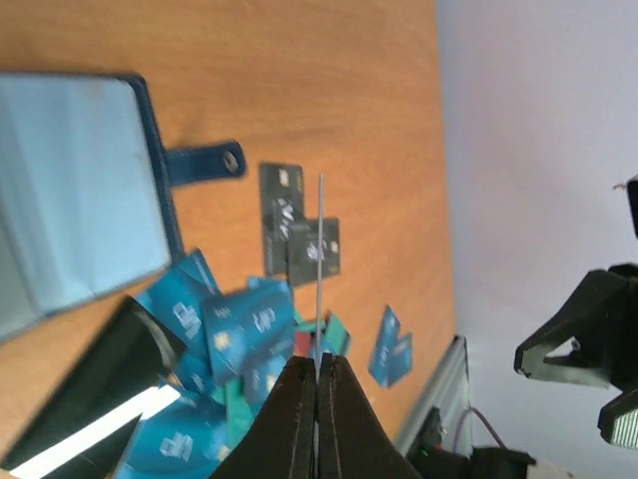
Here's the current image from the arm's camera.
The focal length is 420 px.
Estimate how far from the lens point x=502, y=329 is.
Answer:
approximately 0.779 m
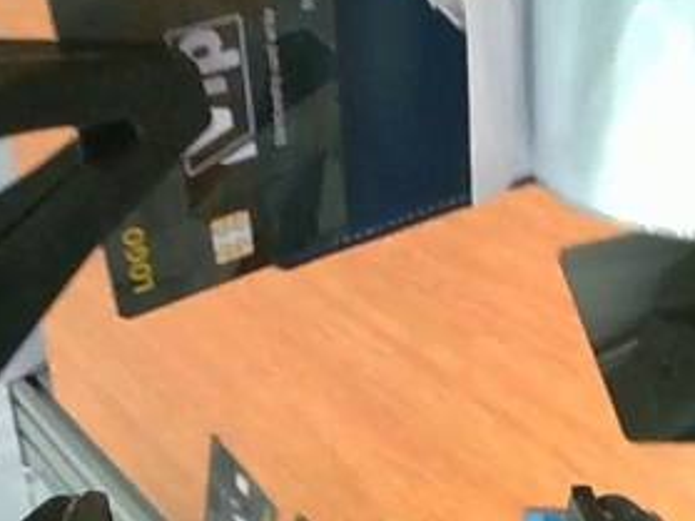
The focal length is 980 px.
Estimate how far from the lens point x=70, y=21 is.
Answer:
approximately 0.163 m
